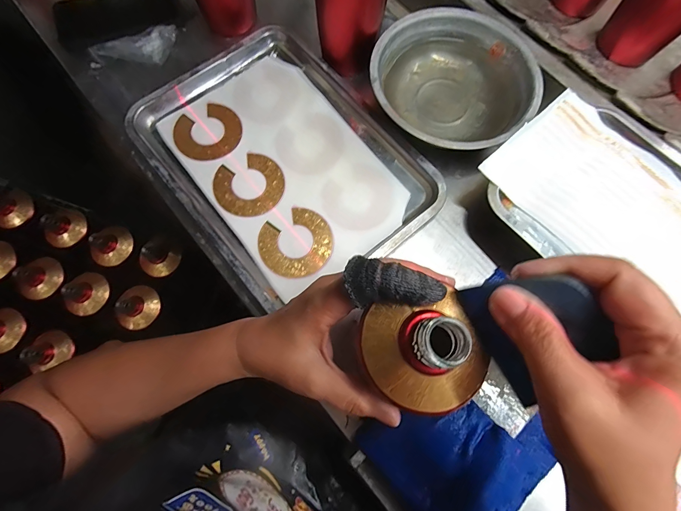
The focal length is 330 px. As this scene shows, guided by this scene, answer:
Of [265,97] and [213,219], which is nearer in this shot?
[213,219]

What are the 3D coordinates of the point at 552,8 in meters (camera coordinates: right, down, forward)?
(0.299, -0.348, 0.459)

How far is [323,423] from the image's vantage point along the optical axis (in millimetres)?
359

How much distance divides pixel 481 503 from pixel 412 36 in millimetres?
521

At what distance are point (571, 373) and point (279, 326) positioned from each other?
0.556ft

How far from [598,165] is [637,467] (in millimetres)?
337

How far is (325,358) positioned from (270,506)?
0.17 meters

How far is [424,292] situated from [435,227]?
0.23m

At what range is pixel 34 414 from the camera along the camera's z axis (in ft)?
0.82

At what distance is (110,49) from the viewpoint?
1.488 ft

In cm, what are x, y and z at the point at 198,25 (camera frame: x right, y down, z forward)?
(-20.3, -32.8, 46.4)

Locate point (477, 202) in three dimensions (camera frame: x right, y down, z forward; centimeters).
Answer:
(17.2, -6.7, 40.9)

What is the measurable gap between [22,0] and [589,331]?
1016 mm

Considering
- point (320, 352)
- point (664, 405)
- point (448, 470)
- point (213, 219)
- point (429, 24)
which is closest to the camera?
point (664, 405)

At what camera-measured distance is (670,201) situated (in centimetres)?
35.3

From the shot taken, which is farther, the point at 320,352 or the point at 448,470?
the point at 448,470

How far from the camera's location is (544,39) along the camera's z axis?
0.43 meters

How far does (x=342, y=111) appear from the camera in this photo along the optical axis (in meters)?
0.43

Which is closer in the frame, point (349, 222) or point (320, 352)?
point (320, 352)

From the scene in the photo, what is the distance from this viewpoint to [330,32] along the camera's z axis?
0.40 metres

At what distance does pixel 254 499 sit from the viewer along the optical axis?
0.27 m

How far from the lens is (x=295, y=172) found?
0.41 metres

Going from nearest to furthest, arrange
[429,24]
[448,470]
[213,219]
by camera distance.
[448,470], [213,219], [429,24]
